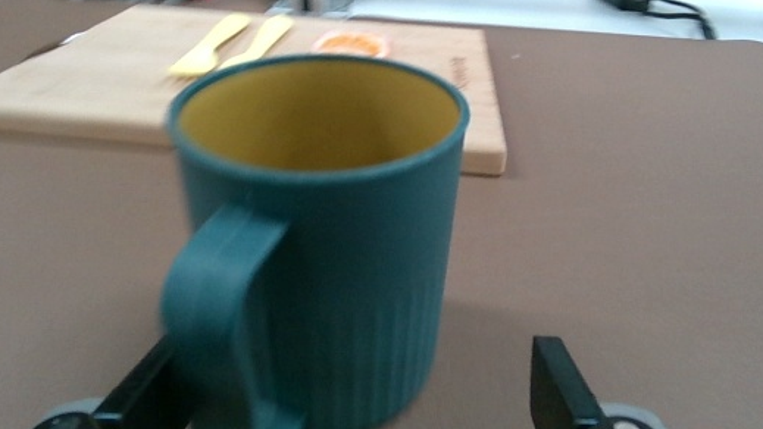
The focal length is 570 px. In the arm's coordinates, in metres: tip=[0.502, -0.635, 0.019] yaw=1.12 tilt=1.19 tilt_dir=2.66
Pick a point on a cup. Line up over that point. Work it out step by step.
Cup: at (319, 250)
Spot straight below the gripper: (362, 368)
Gap right in the image: about -0.011 m
Gap up in the image: about -0.012 m, ignoring height (the point only appears above the landing spot because of the viewpoint)
Image right, in the arm's axes = (cos(yaw), sin(yaw)) = (cos(1.12), sin(1.12)) = (0.436, 0.900)
Image up, in the arm's axes = (-sin(yaw), cos(yaw)) = (-0.900, 0.436)
Move = gap right * image right + gap up * image up = -0.011 * (0.436, 0.900) + (-0.012) * (-0.900, 0.436) = (0.006, -0.015) m
Goal = tip + move = (0.502, -0.635) + (0.006, -0.015) = (0.508, -0.650) m
Length of the move = sqrt(0.006^2 + (-0.015)^2) = 0.016 m
Lined up already (within 0.02 m)? 0.016 < 0.02, so yes
